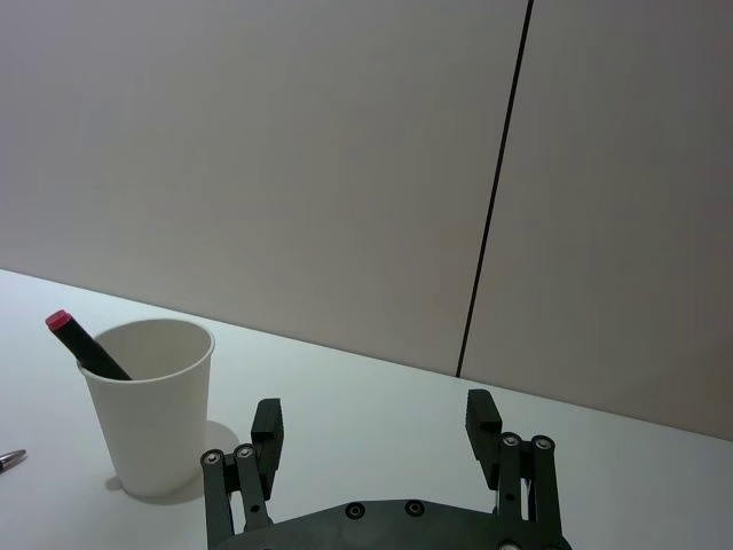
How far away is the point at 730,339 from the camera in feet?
1.341

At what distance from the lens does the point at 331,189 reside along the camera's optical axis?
48.6cm

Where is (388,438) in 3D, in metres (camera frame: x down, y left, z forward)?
(0.150, -0.023, 0.414)

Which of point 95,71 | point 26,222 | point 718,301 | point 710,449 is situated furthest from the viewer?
point 26,222

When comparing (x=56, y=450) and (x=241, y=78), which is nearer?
(x=56, y=450)

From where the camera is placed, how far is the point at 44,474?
341 millimetres

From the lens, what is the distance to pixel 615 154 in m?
0.389

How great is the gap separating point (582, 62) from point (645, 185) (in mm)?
118

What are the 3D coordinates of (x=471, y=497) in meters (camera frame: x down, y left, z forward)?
(0.181, -0.087, 0.364)

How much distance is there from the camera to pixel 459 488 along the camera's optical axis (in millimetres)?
371

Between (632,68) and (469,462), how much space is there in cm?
35.9

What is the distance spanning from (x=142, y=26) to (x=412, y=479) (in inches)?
20.77

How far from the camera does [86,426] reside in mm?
390

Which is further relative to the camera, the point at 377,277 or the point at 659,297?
the point at 377,277

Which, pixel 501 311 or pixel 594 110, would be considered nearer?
pixel 594 110

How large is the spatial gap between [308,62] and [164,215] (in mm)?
267

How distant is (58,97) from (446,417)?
0.579 metres

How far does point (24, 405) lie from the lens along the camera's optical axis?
40.8cm

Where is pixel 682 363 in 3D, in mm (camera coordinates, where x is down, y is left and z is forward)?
(86, -306, 431)

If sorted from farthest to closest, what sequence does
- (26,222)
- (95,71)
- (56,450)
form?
(26,222), (95,71), (56,450)

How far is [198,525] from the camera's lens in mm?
315

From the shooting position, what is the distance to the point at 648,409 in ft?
1.507

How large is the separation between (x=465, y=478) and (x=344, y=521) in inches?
12.73
